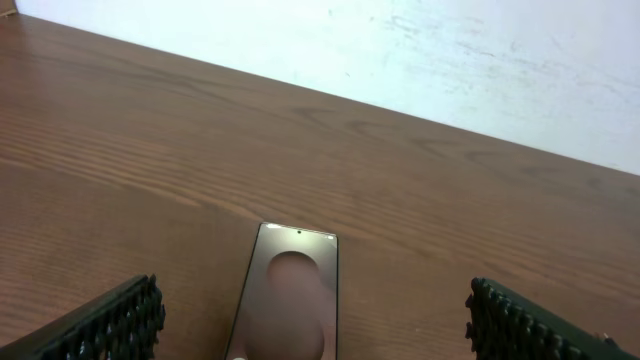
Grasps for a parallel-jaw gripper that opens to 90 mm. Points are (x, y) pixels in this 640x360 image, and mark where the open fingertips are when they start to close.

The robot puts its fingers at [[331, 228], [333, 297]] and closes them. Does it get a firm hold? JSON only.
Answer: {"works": false, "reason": "slips"}

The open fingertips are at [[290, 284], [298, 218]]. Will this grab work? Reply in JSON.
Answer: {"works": true}

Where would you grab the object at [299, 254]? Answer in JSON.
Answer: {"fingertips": [[245, 246], [340, 263]]}

